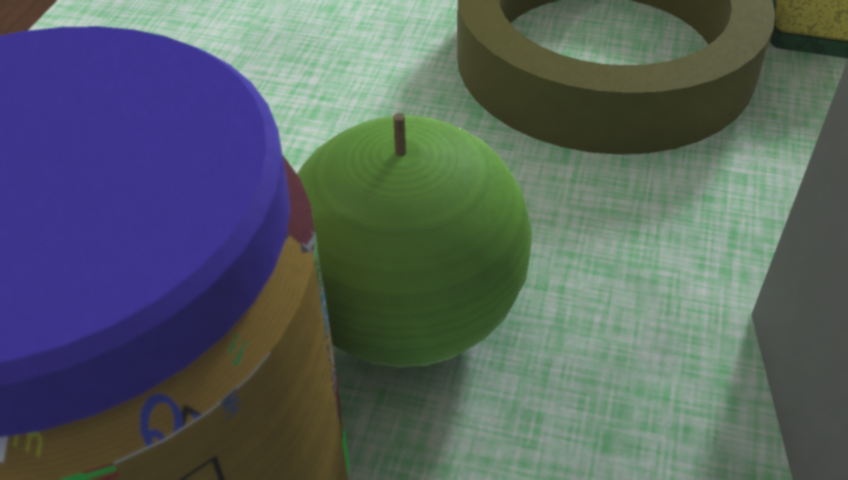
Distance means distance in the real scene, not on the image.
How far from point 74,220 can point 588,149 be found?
0.189 m

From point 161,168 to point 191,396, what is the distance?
34 mm

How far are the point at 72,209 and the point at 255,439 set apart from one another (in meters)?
0.045

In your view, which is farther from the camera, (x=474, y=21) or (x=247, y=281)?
(x=474, y=21)

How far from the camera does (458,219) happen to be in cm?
19.9

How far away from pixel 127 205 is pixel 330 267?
72mm

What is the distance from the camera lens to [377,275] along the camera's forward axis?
19.8cm

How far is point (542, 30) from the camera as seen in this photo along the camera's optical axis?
336 millimetres

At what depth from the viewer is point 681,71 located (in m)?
0.278

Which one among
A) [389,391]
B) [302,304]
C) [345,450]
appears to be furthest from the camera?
[389,391]

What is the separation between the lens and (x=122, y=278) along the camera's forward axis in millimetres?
124

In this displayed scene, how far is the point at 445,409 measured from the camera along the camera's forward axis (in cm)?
22.6

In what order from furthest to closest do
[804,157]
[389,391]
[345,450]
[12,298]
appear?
[804,157], [389,391], [345,450], [12,298]

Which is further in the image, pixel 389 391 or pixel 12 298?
pixel 389 391

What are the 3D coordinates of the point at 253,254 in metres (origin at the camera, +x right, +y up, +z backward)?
(-0.024, -0.002, -0.133)

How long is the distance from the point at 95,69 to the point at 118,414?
0.061 metres

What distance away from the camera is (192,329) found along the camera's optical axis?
0.416 ft

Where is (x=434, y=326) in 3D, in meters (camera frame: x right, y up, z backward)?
(0.002, -0.019, -0.203)

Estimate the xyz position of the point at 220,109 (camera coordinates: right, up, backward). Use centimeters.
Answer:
(-3.2, 2.1, -14.9)

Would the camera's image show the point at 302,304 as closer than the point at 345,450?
Yes

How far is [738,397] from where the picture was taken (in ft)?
0.746

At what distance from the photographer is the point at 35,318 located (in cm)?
12.0
